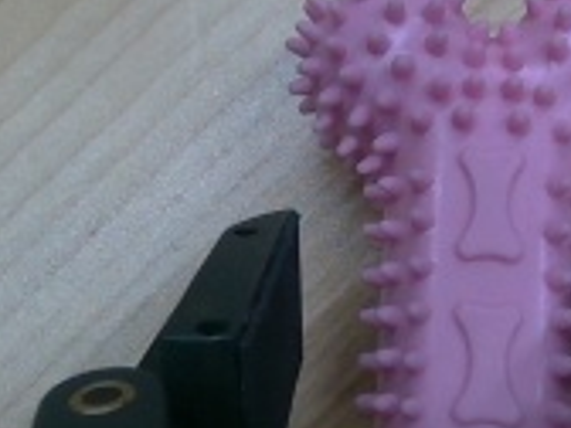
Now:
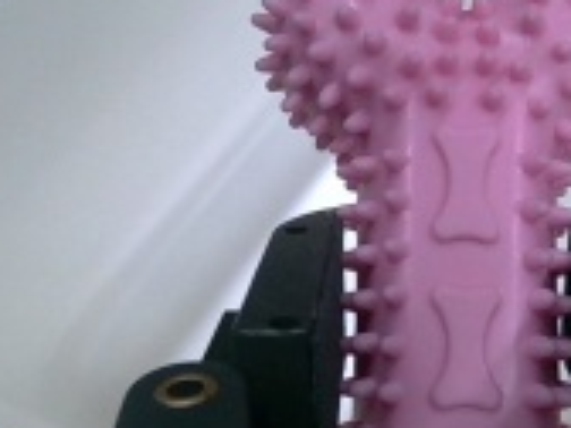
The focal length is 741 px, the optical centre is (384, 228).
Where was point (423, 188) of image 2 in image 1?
moved
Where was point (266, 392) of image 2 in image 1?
on the gripper
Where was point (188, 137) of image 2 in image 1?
out of view
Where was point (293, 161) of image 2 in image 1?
out of view
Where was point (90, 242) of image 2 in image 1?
out of view
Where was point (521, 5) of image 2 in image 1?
moved
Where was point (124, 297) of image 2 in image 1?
out of view
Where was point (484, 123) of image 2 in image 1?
moved
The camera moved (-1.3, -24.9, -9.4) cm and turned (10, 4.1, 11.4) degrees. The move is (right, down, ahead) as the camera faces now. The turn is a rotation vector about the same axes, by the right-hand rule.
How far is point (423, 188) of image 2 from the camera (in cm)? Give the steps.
Same point in image 1: it moved, so can't triangulate
Estimated depth ≈ 8.2 cm
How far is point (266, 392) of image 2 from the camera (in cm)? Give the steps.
Same point in image 1: it moves with the camera, so can't triangulate
Estimated depth ≈ 7.3 cm
